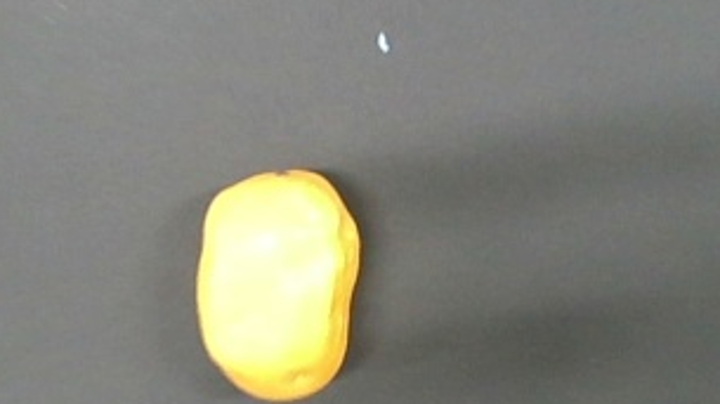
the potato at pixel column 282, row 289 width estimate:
61 mm
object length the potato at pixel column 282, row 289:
89 mm
